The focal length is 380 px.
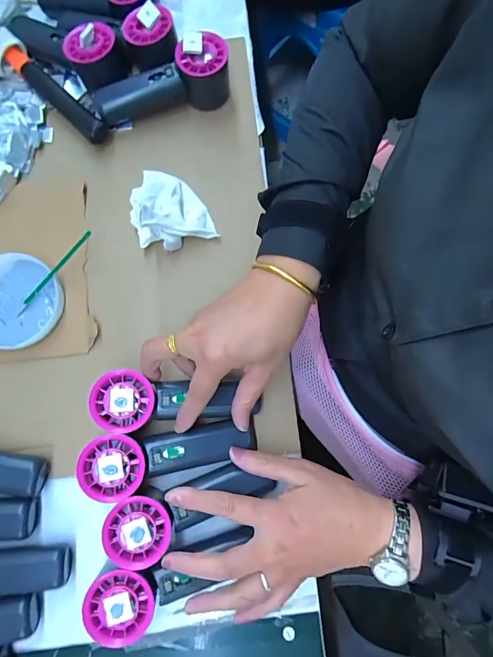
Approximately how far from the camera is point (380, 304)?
10.41 inches

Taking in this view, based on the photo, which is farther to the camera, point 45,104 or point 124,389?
point 45,104

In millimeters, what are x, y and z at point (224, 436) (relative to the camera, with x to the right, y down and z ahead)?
(-21, 102, 347)

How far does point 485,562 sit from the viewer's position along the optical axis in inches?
11.57

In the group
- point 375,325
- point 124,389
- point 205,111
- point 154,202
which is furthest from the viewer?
point 205,111

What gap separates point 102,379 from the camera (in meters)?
0.336

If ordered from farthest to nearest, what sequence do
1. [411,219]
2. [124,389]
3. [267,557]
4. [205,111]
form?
[205,111] > [124,389] > [267,557] > [411,219]

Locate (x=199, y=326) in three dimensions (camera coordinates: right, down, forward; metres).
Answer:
(-0.039, -0.002, 0.305)

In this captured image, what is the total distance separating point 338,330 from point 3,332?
0.345 m

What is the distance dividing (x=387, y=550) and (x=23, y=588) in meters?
0.314

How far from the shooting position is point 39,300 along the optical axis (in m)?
0.393

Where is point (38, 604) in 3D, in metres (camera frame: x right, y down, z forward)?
(-0.190, 0.253, 0.329)

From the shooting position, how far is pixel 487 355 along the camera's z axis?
0.205m

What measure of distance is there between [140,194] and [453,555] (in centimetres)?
44.5

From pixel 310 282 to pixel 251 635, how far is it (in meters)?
0.328

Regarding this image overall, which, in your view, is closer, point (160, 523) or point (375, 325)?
point (375, 325)

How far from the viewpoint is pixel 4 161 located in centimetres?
42.4

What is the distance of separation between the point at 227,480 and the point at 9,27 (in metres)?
0.571

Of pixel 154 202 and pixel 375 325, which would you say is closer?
pixel 375 325

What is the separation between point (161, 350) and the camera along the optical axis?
31.3 centimetres

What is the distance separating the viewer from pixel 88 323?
39.1 centimetres

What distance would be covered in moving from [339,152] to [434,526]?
0.309 metres

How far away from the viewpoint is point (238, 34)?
0.488 meters
